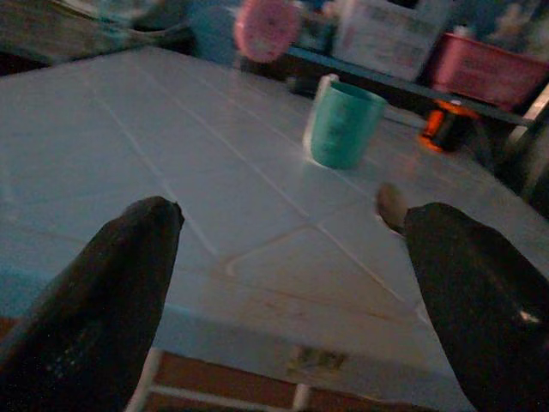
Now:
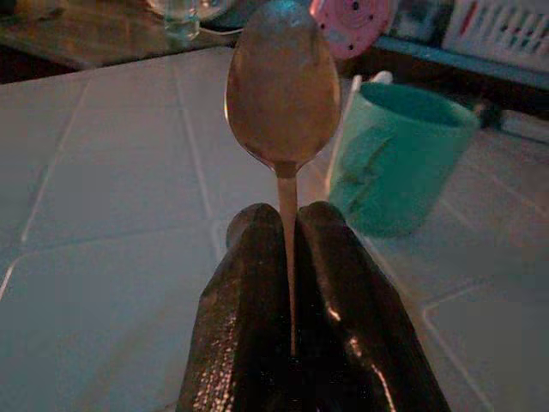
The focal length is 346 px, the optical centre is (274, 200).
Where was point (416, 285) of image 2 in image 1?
[366, 189]
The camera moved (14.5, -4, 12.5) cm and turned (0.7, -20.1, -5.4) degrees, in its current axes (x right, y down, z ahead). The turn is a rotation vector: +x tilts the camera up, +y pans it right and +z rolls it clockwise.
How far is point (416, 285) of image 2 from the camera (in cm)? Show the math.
In image 1: (366, 189)
Lens distortion: small
With the camera's turn undone = (366, 189) rotated by (-0.7, 20.1, 5.4) degrees = (517, 208)
Shift in x = 517 - 416 = 101 px
Pixels from centre = 517 - 274 = 243 px
Depth = (focal length · move right - pixels from centre · move ahead) / shift = (346 · 14.5 - 243 · 12.5) / 101 = (5017 - 3037.5) / 101 = 1979.5 / 101 = 19.6 cm
